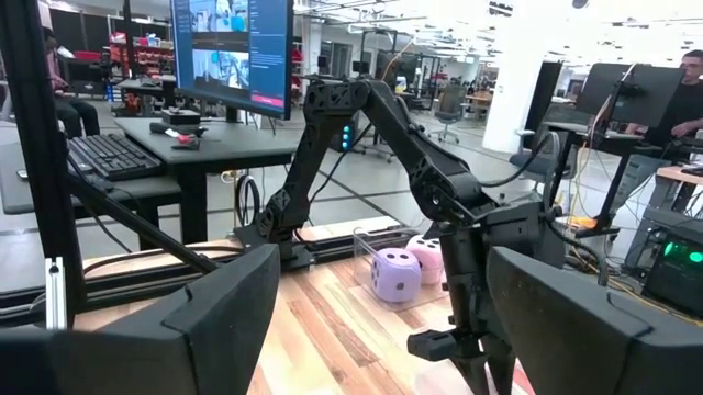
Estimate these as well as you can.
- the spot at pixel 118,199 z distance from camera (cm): 87.2
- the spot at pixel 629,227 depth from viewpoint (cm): 306.1
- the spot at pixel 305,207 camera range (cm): 71.6
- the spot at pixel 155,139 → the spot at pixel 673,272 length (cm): 310.9
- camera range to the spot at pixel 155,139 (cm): 109.5
